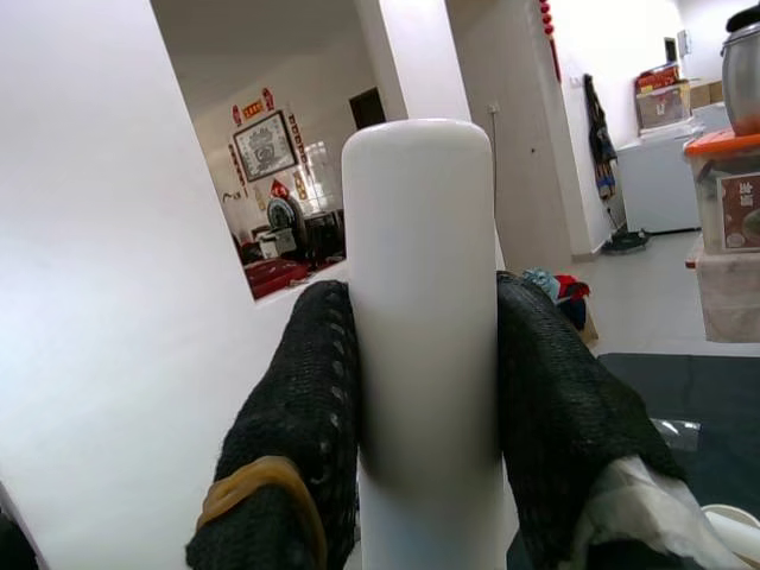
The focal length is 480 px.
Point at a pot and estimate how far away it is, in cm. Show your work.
Pixel: (748, 119)
Edges: (741, 29), (741, 134)
Apparent size = 134 - 29 = 105 px
Actual size: about 22.6 cm
Distance = focal length * actual size / apparent size = 480 * 22.6 / 105 = 103.3 cm
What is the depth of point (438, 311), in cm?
7.8
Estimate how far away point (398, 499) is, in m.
0.08
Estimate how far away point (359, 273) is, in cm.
8.4
